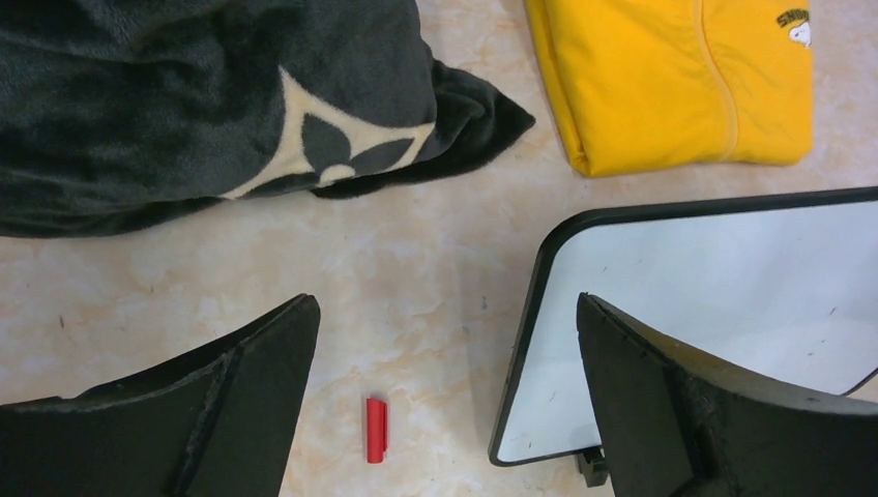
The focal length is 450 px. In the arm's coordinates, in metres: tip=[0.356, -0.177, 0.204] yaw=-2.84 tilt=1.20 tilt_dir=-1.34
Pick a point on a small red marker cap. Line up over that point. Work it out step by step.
Small red marker cap: at (376, 429)
Where the gripper would land: (403, 358)
Error right in the image ≈ -0.017 m
Error up in the image ≈ -0.048 m
Image right, in the arm's axes = (cos(yaw), sin(yaw)) = (cos(-2.84), sin(-2.84)) = (-0.955, -0.297)
Image up, in the arm's axes = (-sin(yaw), cos(yaw)) = (0.297, -0.955)
Move = error right * image right + error up * image up = -0.017 * (-0.955, -0.297) + (-0.048) * (0.297, -0.955) = (0.002, 0.051) m
Goal = tip + move = (0.356, -0.177) + (0.002, 0.051) = (0.358, -0.126) m
Distance to move = sqrt(0.002^2 + 0.051^2) = 0.051 m
Lined up to begin with (within 0.02 m)? 0.051 >= 0.02, so no
